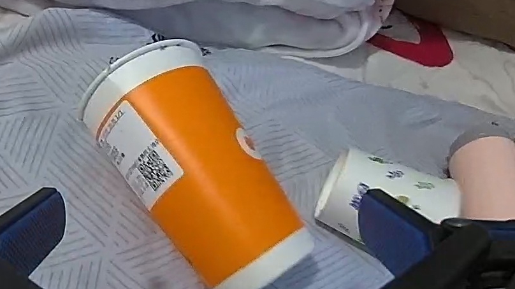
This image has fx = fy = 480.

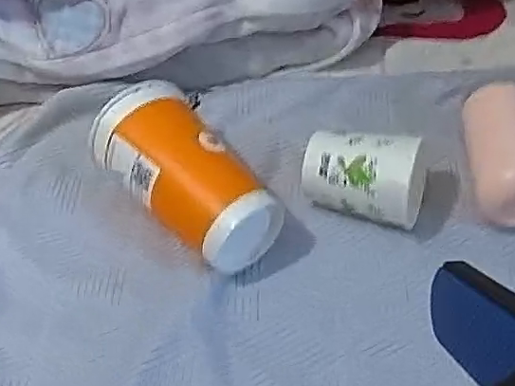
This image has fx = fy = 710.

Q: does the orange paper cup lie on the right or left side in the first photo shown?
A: Left.
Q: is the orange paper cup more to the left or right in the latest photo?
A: Left.
